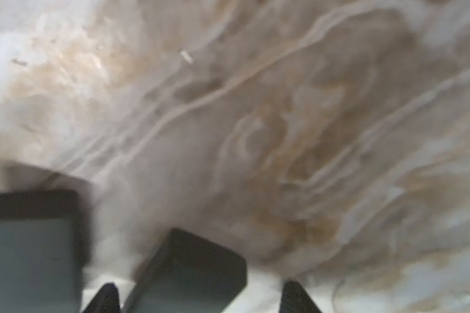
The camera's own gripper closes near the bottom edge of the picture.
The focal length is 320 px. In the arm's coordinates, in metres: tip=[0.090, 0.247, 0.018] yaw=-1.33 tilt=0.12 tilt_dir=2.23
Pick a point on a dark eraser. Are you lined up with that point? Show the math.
Dark eraser: at (181, 293)
Where the gripper would land: (203, 300)
Gap right in the image ≈ -0.006 m
Gap up in the image ≈ 0.007 m
Image right, in the arm's axes = (cos(yaw), sin(yaw)) = (cos(-1.33), sin(-1.33)) = (0.238, -0.971)
Image up, in the arm's axes = (-sin(yaw), cos(yaw)) = (0.971, 0.238)
Move = gap right × image right + gap up × image up = -0.006 × (0.238, -0.971) + 0.007 × (0.971, 0.238) = (0.005, 0.007) m
Goal = tip + move = (0.090, 0.247) + (0.005, 0.007) = (0.095, 0.254) m
Distance to move = √(0.005² + 0.007²) = 0.009 m
Lined up (within 0.02 m)? 0.009 < 0.02, so yes
